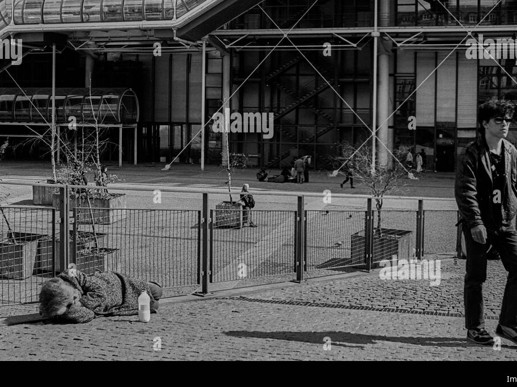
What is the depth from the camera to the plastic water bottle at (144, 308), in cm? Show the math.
Edges: (144, 291), (144, 322)
Actual span parallel to the image plane: about 29.8 cm
Span in the image = 322 - 291 = 31 px
Focal length: about 710 px
Distance from the camera = focal length * actual span / span in the image = 710 * 29.8 / 31 = 682.5 cm
